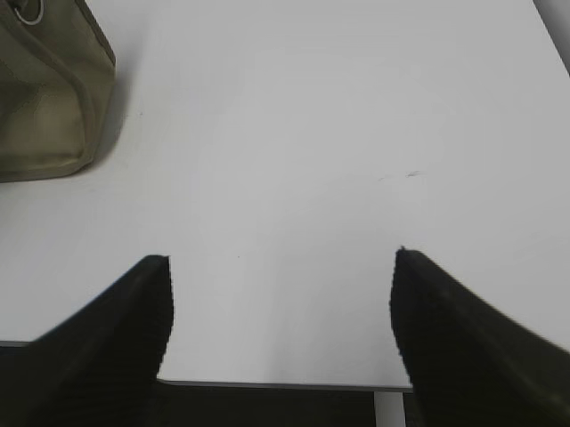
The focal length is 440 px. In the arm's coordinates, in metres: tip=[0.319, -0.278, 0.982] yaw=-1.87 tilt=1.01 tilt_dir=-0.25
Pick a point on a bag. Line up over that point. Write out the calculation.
Bag: at (56, 53)
Where the gripper would land: (302, 408)
Error right in the picture ≈ -0.196 m
Error up in the picture ≈ 0.266 m
Picture right, in the arm's axes = (cos(yaw), sin(yaw)) = (cos(-1.87), sin(-1.87)) = (-0.295, -0.956)
Picture up, in the arm's axes = (-sin(yaw), cos(yaw)) = (0.956, -0.295)
Move = error right · picture right + error up · picture up = -0.196 · (-0.295, -0.956) + 0.266 · (0.956, -0.295) = (0.312, 0.109) m
New position = tip + move = (0.319, -0.278) + (0.312, 0.109) = (0.631, -0.169) m
Length of the move = √(0.312² + 0.109²) = 0.330 m
Lined up already (within 0.02 m)? 0.330 ≥ 0.02, so no
